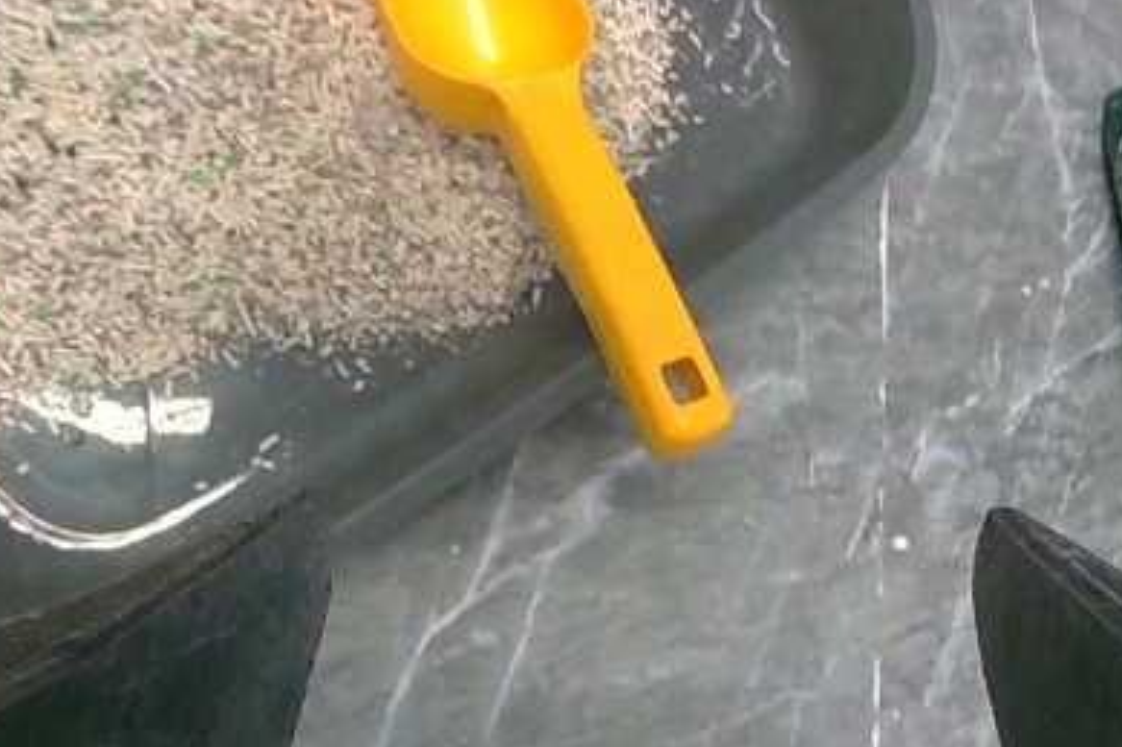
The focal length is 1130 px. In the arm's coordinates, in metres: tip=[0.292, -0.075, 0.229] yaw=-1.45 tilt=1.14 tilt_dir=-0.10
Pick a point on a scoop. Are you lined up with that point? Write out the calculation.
Scoop: at (483, 7)
Where the gripper would land if it went straight down: (368, 581)
Offset right in the image ≈ 0.011 m
Offset up in the image ≈ 0.162 m
Image right, in the arm's axes = (cos(yaw), sin(yaw)) = (cos(-1.45), sin(-1.45)) = (0.121, -0.993)
Image up, in the arm's axes = (-sin(yaw), cos(yaw)) = (0.993, 0.121)
Move = offset right × image right + offset up × image up = 0.011 × (0.121, -0.993) + 0.162 × (0.993, 0.121) = (0.162, 0.009) m
New position = tip + move = (0.292, -0.075) + (0.162, 0.009) = (0.454, -0.066) m
Distance to move = √(0.162² + 0.009²) = 0.162 m
Lined up (within 0.02 m)? 0.162 ≥ 0.02, so no
